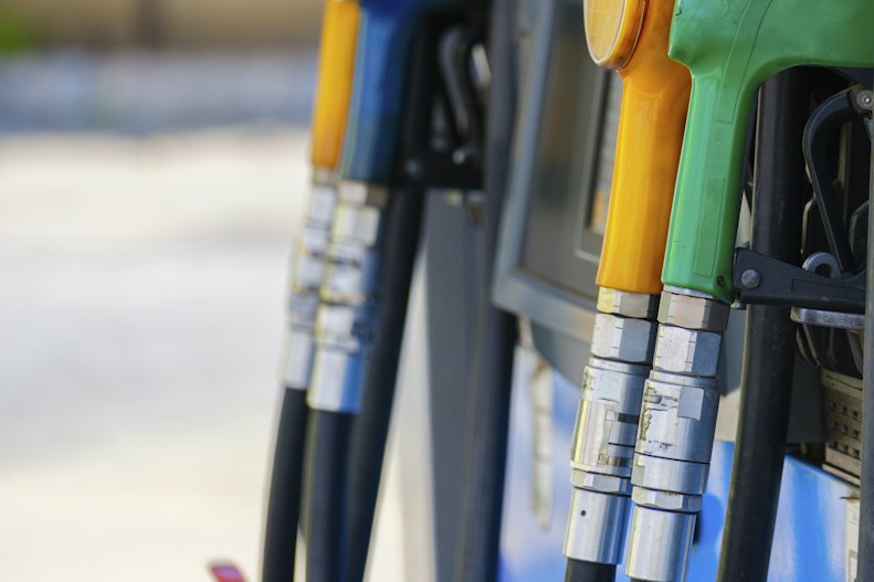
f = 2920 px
<question>Could a parallel gripper set to 0.06 feet close around the metal hose fitting at pixel (609,424)?
1. Yes
2. No</question>
<answer>2</answer>
<question>Actual length of the metal hose fitting at pixel (609,424), please. Give it in feet.</question>
<answer>0.5 feet</answer>
